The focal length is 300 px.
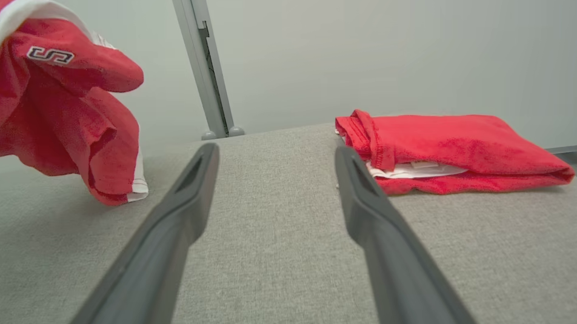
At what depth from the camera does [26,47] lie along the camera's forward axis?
18.3cm

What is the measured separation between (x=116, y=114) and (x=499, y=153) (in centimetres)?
36.6

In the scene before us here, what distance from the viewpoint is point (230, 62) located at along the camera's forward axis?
0.661m

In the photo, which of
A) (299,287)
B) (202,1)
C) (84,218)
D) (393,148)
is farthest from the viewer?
(202,1)

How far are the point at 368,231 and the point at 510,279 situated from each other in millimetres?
196

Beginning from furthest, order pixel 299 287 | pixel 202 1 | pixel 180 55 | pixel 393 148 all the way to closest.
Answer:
1. pixel 180 55
2. pixel 202 1
3. pixel 393 148
4. pixel 299 287

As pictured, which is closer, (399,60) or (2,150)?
(2,150)

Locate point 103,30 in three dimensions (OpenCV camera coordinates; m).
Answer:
(-0.406, -0.288, 0.607)

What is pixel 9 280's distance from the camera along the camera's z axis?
0.818 ft

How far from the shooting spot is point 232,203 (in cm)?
30.2

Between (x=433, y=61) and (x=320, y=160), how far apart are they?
0.501 meters

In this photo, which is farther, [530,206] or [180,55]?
[180,55]

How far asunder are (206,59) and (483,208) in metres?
0.608

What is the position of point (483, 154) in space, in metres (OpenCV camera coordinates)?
(0.184, -0.007, 0.281)

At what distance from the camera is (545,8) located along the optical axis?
2.030ft

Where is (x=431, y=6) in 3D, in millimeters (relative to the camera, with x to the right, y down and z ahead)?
(306, -335, 611)

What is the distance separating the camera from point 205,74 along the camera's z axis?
0.677 metres

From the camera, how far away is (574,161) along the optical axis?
810 mm

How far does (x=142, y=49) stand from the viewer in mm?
634

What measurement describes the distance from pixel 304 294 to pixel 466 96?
719mm

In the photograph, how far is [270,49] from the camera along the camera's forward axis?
0.648 m

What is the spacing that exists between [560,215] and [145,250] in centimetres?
32.1

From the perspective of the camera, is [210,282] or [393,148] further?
[393,148]
